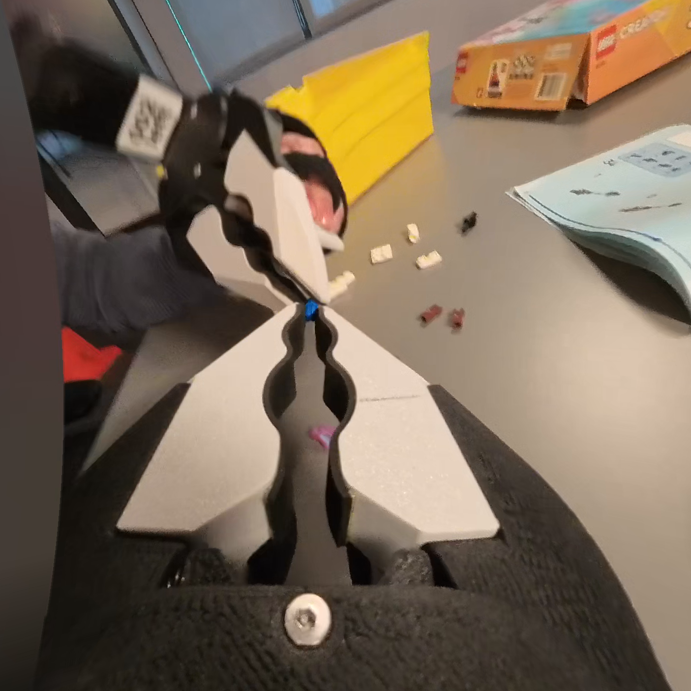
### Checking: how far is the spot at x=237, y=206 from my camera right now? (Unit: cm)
Depth: 20.7 centimetres.

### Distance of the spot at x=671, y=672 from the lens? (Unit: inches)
4.6 inches from the camera.

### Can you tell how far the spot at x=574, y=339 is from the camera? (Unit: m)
Approximately 0.210 metres.

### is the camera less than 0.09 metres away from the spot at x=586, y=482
no

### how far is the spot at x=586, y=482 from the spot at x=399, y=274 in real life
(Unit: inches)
Roughly 7.4 inches in a straight line.

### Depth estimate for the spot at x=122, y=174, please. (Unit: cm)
Estimated at 268.2 centimetres.

